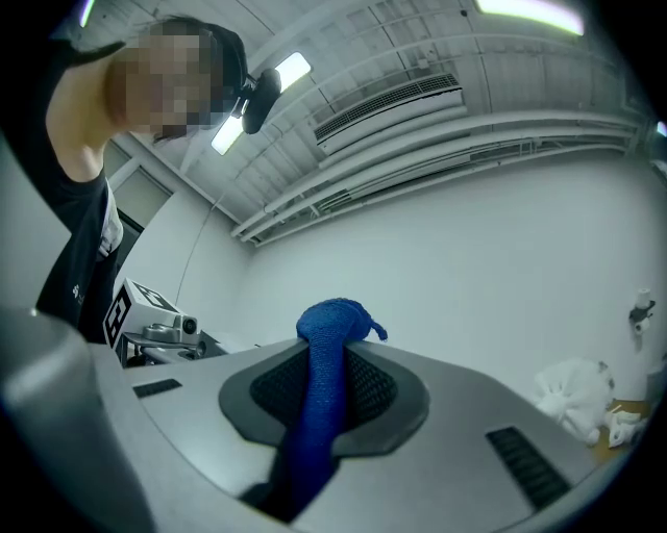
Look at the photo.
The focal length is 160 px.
Give me the depth of the cloth at (323,384). Answer in feet.
Answer: 0.3
Say the depth of pixel (357,122). Answer in feet.
Answer: 3.3
How far into the scene is pixel (228,255), counting from the camera? Answer in feet.
Answer: 7.2
How far from the camera would you say pixel (235,271) is? Answer in feet.
Answer: 7.3
Looking at this photo, is pixel (449,186) farther from the camera than pixel (221,178)?
Answer: no
